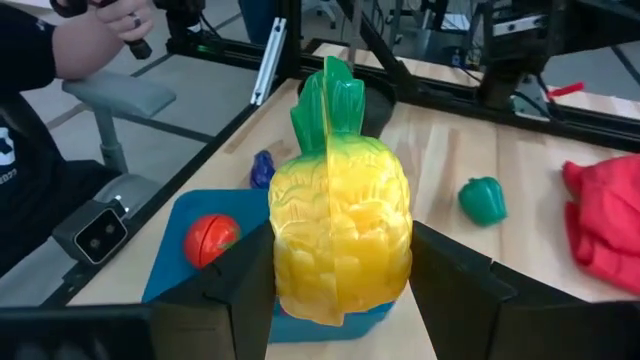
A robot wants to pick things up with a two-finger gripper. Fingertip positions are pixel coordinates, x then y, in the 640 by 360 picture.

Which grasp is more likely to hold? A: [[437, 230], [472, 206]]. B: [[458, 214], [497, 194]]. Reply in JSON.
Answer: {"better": "B", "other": "finger_hits_object"}

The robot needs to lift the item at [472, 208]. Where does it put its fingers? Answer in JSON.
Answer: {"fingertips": [[443, 202], [512, 206]]}

